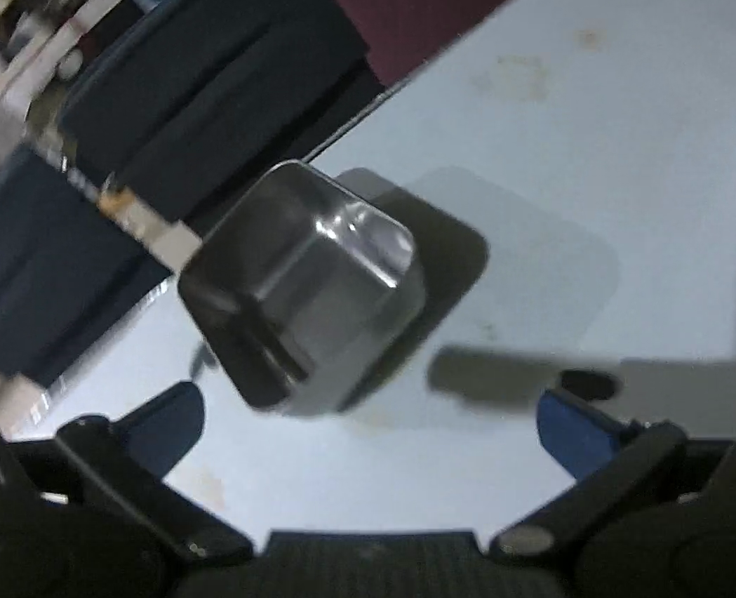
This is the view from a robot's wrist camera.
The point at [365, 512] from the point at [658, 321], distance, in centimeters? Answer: 16.3cm
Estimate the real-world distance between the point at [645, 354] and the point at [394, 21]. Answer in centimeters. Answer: 158.6cm
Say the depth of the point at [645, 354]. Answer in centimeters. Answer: 20.6cm
